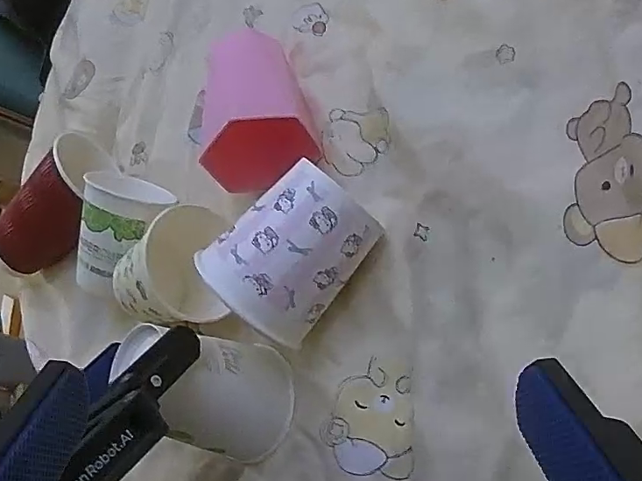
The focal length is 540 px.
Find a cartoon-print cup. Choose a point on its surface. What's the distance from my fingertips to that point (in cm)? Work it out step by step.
Where the fingertips would meet: pixel (306, 363), depth ≈ 12.9 cm
Cartoon-print cup: pixel (301, 242), depth ≈ 23.4 cm
Forward = object depth − fingertip depth = 23.4 − 12.9 = 10.5 cm
Right of the fingertips ≈ -0.1 cm
Down from the fingertips ≈ -2.4 cm
Distance = √(forward² + right² + down²) = √(10.5² + (-0.1)² + (-2.4)²) = 10.8 cm
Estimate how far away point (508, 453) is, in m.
0.182
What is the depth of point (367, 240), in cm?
24.6
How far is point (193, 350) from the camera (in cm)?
23.7
